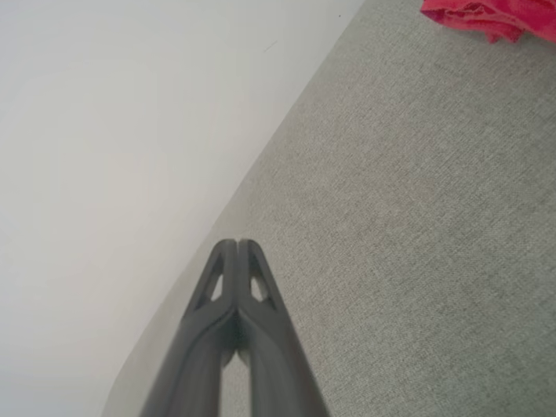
The depth of pixel (x=363, y=397) is 19.5 centimetres.
In camera coordinates, pixel (x=275, y=17) has a depth of 51.7 centimetres.
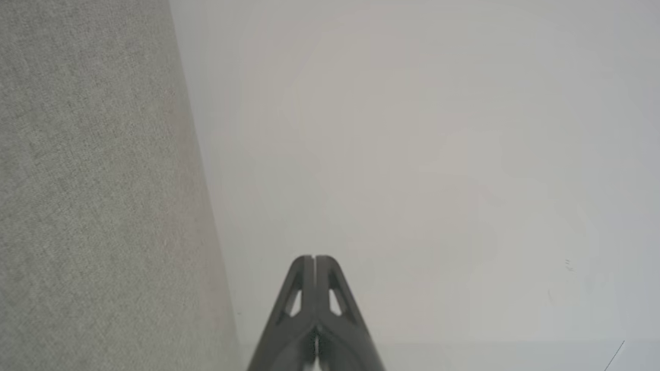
The depth of pixel (x=80, y=136) is 19.3 centimetres.
In camera coordinates, pixel (x=15, y=163) has a depth of 15.1 centimetres.
